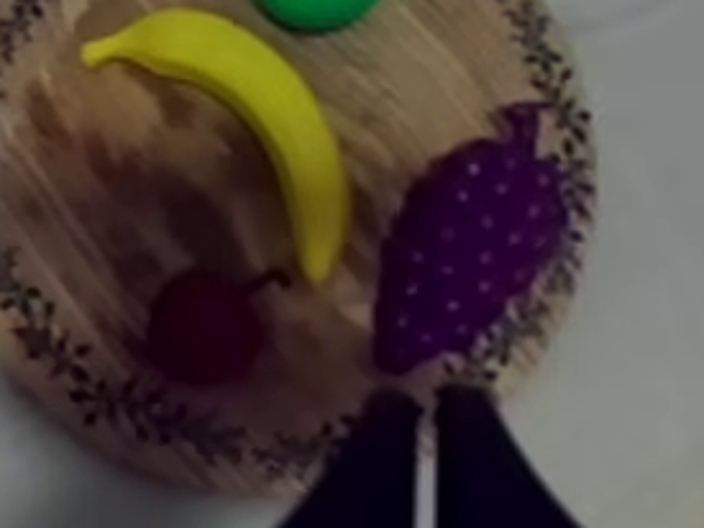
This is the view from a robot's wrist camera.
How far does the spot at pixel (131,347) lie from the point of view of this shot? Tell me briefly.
Approximately 418 mm.
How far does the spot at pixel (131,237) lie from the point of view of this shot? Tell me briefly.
Approximately 428 mm.
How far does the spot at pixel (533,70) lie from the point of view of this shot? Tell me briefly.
Approximately 471 mm.
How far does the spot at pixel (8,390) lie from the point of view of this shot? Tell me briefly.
Approximately 408 mm.
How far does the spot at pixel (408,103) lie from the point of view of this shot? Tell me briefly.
Approximately 464 mm.
